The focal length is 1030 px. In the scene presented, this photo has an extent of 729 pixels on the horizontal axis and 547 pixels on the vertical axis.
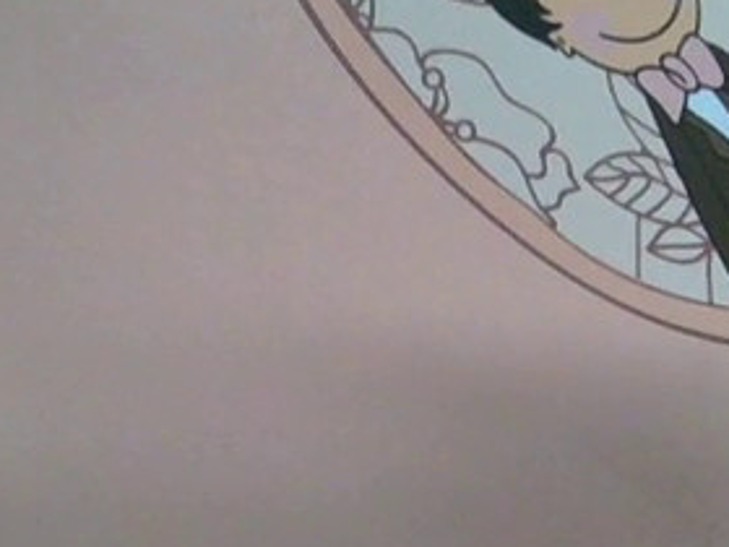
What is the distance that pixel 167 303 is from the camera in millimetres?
85

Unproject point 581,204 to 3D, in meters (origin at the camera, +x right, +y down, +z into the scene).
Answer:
(0.022, -0.007, 0.106)

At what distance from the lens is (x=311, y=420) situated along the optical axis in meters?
0.09

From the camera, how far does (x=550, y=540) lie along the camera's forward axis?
8.9 centimetres

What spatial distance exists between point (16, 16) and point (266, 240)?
0.095 ft

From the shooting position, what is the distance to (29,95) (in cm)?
8.8

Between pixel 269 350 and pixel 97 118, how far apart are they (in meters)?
0.03

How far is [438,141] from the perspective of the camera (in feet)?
0.34

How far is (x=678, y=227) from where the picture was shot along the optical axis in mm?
110

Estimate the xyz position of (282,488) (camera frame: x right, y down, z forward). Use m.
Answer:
(-0.007, 0.017, 0.081)

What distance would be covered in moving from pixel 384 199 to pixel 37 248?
3.2 cm

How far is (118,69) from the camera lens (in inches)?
3.62

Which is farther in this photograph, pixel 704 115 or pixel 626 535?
pixel 704 115

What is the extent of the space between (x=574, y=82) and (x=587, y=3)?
0.01 m

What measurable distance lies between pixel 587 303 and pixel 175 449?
0.04m

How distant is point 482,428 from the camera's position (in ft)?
0.30

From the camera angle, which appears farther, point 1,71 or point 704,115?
point 704,115

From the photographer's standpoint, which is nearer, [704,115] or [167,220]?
[167,220]

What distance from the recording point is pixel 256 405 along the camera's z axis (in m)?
0.08

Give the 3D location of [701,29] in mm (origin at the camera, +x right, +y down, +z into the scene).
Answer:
(39, -28, 125)
